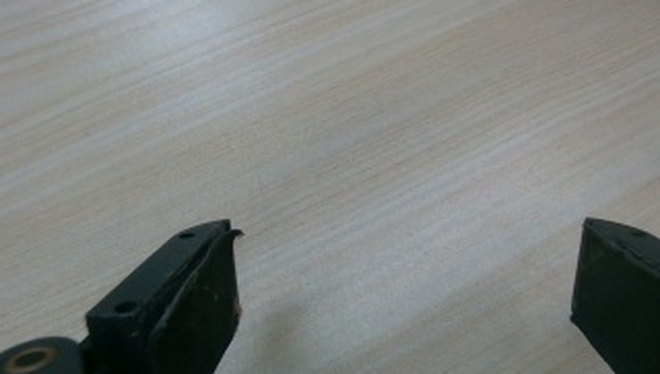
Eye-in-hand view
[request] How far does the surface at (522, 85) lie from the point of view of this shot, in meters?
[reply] 0.155 meters
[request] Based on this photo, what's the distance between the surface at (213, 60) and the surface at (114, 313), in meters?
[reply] 0.129 meters
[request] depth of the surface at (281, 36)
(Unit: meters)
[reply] 0.176 meters
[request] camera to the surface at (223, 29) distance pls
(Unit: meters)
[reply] 0.183 meters
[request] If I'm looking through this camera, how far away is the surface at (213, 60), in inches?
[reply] 6.9 inches
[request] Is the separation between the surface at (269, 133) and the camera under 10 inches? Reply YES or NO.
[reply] YES
